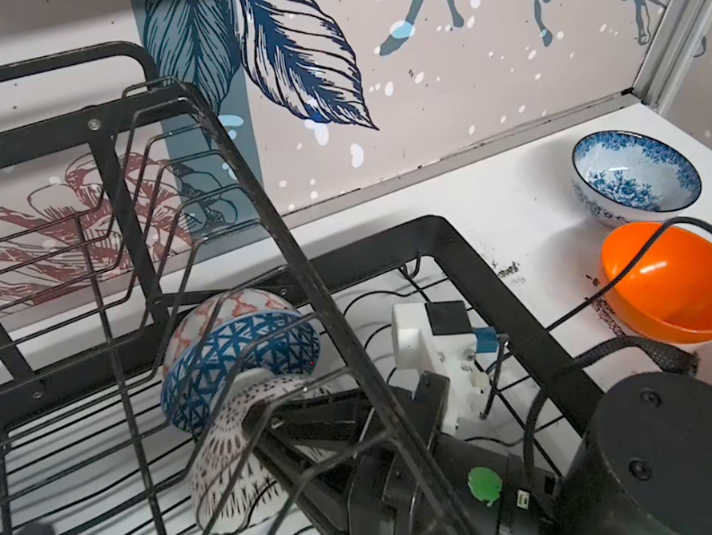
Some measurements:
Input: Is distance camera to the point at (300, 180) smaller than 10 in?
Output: no
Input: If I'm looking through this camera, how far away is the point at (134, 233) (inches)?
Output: ~12.8 in
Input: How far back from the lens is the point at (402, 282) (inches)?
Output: ~19.6 in
